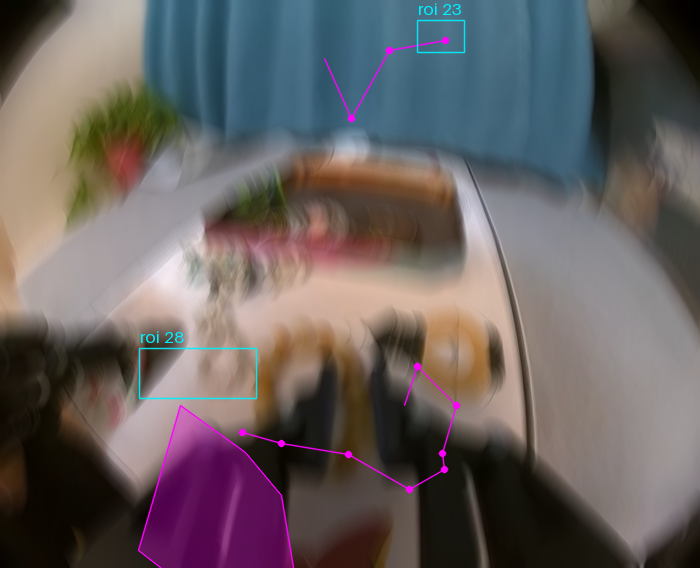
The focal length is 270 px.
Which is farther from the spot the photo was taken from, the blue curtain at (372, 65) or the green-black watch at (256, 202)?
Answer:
blue curtain
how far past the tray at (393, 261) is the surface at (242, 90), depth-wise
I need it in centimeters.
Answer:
31.7
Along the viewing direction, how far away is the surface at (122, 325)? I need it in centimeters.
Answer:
15.1
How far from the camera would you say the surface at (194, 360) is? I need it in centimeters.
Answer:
13.4
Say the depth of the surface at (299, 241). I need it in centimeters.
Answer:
20.1
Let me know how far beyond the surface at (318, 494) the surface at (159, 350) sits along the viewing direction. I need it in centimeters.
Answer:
5.1
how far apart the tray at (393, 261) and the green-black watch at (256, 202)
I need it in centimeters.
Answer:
16.0
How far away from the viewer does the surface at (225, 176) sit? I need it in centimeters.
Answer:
44.6
